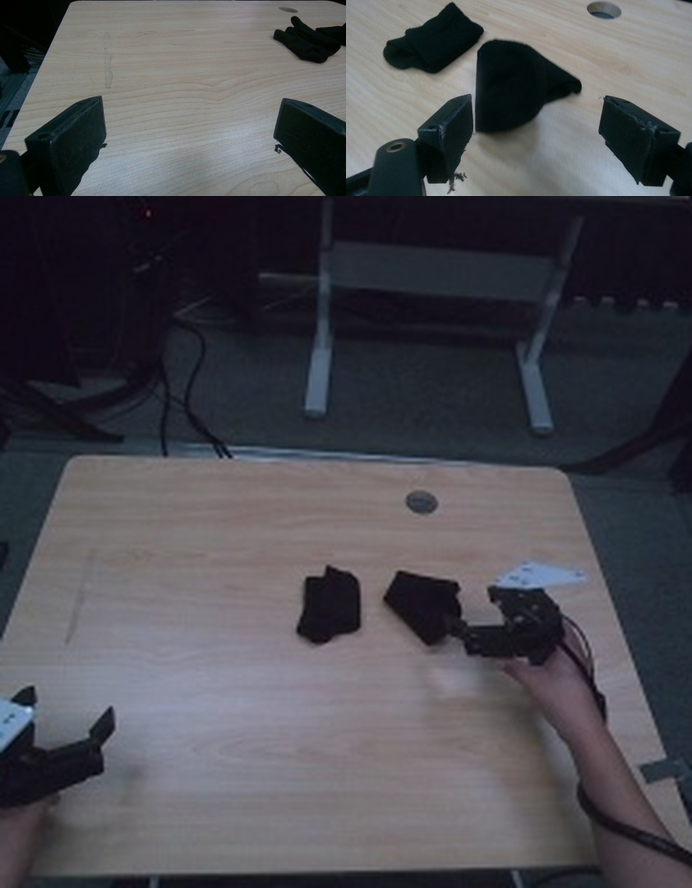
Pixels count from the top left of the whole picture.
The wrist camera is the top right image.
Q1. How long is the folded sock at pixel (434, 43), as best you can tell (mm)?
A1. Approximately 105mm

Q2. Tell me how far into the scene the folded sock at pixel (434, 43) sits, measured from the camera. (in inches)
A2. Approximately 7.8in

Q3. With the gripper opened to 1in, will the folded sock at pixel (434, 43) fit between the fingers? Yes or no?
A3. No

